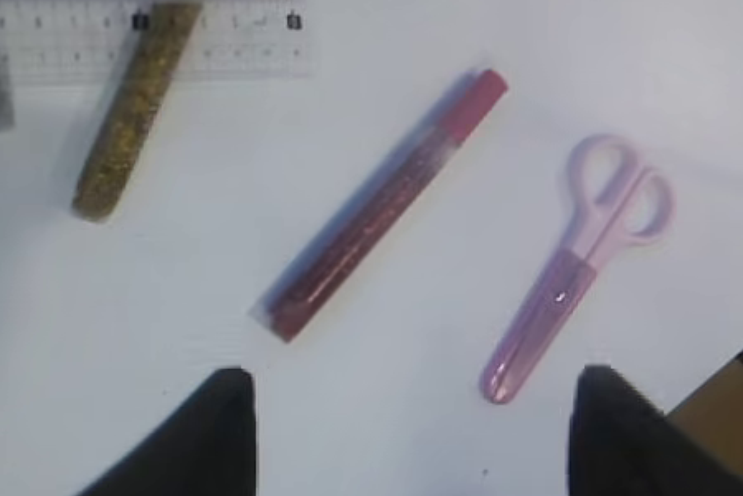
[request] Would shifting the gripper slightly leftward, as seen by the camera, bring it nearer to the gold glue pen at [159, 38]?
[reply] yes
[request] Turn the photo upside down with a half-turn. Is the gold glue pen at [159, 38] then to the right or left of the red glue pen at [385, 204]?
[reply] right
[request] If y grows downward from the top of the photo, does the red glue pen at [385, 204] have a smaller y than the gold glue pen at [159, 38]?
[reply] no
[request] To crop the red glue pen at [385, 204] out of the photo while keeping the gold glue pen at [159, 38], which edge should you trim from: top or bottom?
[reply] bottom
